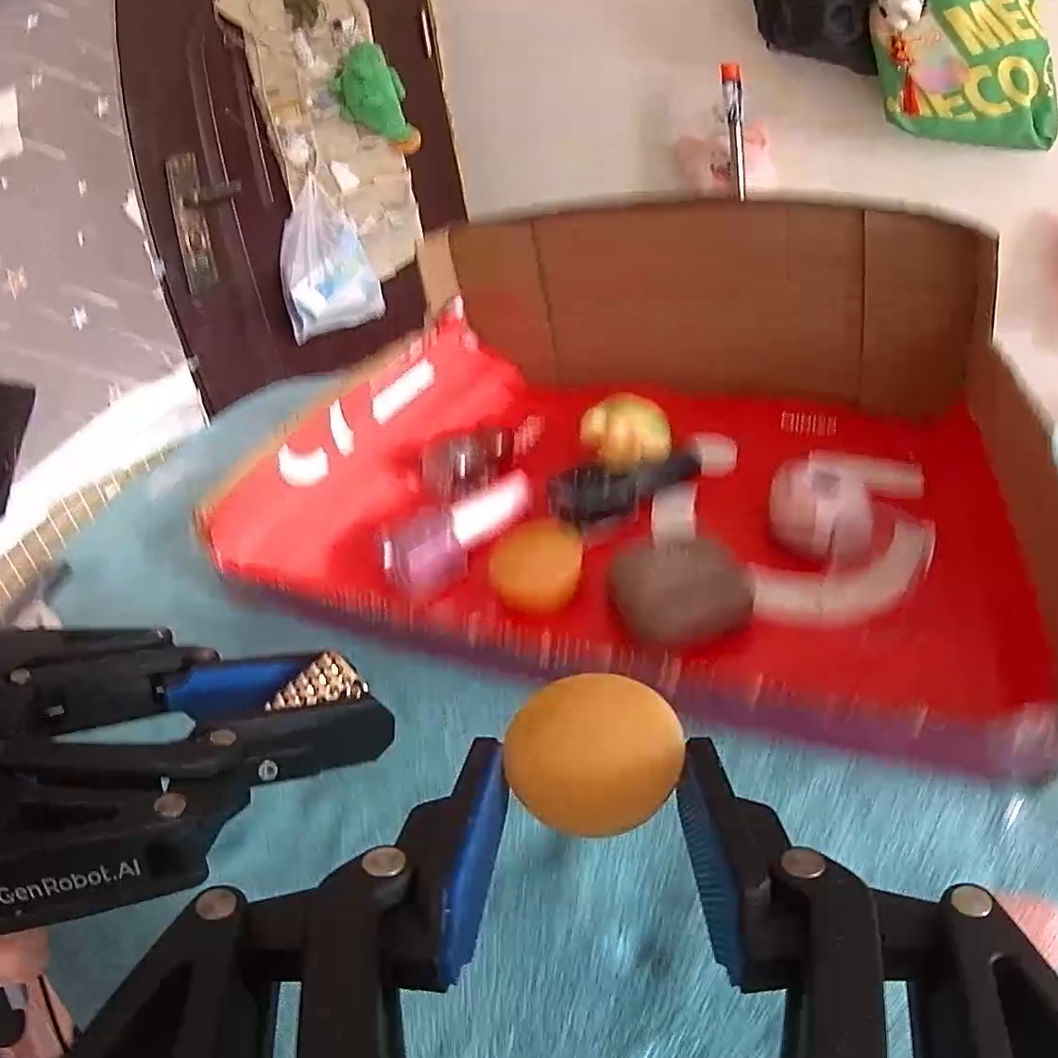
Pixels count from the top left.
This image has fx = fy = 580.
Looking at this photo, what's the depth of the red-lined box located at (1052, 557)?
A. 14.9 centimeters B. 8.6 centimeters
A. 14.9 centimeters
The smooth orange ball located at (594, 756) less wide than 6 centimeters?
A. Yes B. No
A. Yes
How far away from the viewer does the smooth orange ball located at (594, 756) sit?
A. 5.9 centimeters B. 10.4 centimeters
B. 10.4 centimeters
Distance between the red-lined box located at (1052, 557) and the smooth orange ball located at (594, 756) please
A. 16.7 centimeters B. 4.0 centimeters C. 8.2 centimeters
A. 16.7 centimeters
